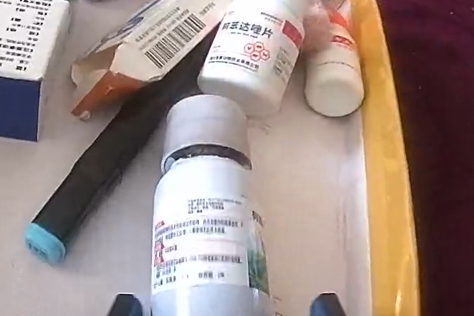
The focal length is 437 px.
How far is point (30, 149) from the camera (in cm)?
14.2
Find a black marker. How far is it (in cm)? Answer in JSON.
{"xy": [106, 170], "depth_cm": 13.6}
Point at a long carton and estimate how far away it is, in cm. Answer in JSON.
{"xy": [164, 28], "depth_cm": 15.5}
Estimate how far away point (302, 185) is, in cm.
17.8
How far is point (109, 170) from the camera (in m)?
0.137
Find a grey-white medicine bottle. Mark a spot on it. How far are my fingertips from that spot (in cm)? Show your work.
Where the fingertips would meet: at (221, 309), depth ≈ 13.1 cm
Grey-white medicine bottle: at (210, 233), depth ≈ 11.7 cm
Forward = object depth - fingertip depth = 11.7 - 13.1 = -1.4 cm
Right of the fingertips ≈ -0.3 cm
Down from the fingertips ≈ -2.5 cm
Distance = sqrt(forward^2 + right^2 + down^2) = sqrt((-1.4)^2 + (-0.3)^2 + (-2.5)^2) = 2.9 cm
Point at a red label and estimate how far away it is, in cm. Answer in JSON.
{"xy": [293, 33], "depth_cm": 16.2}
